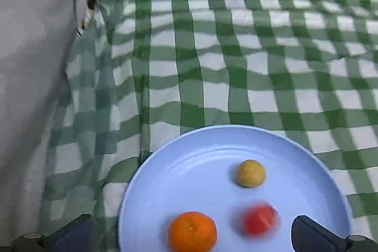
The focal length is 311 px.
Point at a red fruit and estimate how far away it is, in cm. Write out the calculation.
Location: (259, 220)
Opposite edges: (240, 227), (276, 214)
Apparent size = √((276 − 240)² + (227 − 214)²) = 38 px
Actual size ≈ 3.2 cm
Depth = focal length × actual size / apparent size = 311 × 3.2 / 38 = 26.2 cm
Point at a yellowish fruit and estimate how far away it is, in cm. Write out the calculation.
Location: (251, 174)
Opposite edges: (235, 173), (265, 173)
Apparent size = 265 − 235 = 30 px
Actual size ≈ 2.6 cm
Depth = focal length × actual size / apparent size = 311 × 2.6 / 30 = 27.0 cm
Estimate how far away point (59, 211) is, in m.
0.226
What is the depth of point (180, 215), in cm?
23.6
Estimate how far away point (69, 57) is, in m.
0.341
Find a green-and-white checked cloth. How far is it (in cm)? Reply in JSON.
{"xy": [288, 53], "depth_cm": 39.7}
